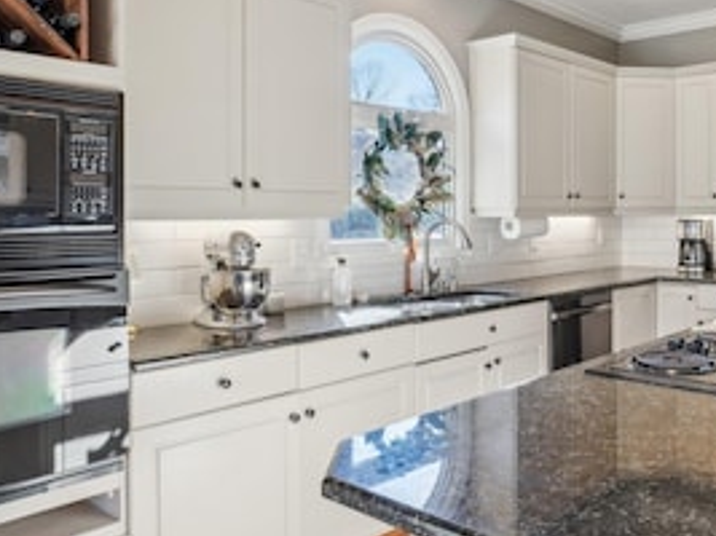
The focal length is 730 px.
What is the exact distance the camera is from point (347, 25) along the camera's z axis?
3.17 m

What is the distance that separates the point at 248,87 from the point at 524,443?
1.99 metres

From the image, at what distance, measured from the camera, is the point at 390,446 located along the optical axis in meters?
1.42

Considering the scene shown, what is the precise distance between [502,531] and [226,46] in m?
2.27

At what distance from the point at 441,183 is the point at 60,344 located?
80.8 inches

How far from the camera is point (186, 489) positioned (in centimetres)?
249

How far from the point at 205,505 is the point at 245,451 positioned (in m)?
0.19

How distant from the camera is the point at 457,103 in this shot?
13.4 feet

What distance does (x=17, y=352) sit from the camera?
2.19 metres

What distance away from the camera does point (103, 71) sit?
89.6 inches

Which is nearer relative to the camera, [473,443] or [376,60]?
[473,443]

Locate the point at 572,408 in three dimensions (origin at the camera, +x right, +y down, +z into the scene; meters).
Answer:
(0.47, 0.30, 1.53)

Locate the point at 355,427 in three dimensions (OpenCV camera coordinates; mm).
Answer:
(22, 597, 2905)

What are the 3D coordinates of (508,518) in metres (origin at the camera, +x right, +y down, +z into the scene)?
(0.22, 0.35, 1.04)

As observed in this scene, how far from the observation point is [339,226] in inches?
143

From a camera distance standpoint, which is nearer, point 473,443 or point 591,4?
point 473,443

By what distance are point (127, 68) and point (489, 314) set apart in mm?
1818

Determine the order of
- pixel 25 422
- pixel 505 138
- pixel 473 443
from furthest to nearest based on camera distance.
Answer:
pixel 505 138, pixel 25 422, pixel 473 443

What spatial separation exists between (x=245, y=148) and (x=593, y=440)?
196cm

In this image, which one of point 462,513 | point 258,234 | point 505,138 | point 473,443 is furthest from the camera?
point 505,138

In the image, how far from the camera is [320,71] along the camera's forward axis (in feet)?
10.2

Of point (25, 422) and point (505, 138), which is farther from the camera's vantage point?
point (505, 138)

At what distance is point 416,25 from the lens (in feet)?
12.6
